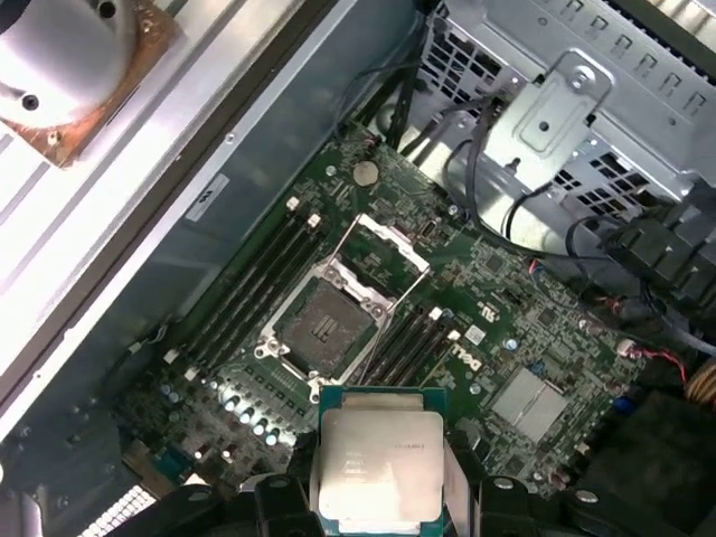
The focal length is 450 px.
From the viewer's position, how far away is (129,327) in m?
0.270

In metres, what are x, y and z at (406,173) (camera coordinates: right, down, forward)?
(0.040, -0.078, 0.351)

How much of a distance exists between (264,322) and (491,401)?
0.186 metres

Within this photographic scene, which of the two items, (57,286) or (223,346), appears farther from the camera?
(57,286)

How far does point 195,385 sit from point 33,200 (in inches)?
8.35

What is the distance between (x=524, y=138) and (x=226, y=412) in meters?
0.288

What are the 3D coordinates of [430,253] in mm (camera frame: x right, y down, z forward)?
(58, -15, 348)

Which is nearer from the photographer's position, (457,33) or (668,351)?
(457,33)

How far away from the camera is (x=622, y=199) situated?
1.025 ft

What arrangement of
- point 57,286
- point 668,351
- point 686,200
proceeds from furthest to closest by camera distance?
point 57,286
point 668,351
point 686,200

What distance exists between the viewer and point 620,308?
0.339 m

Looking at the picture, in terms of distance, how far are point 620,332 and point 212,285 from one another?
321mm

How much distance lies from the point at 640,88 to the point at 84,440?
1.318ft

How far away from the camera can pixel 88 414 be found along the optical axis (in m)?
0.286

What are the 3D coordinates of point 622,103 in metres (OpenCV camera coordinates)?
(0.163, -0.104, 0.269)

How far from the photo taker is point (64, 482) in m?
0.238

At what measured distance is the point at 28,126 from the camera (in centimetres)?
35.7

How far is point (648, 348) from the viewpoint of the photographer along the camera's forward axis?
335 millimetres

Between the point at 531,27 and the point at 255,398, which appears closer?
the point at 531,27

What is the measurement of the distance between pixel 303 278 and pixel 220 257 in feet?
0.209

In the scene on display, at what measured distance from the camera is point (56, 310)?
197mm

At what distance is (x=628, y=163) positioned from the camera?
272mm

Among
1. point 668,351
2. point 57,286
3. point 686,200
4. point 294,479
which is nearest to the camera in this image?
point 294,479
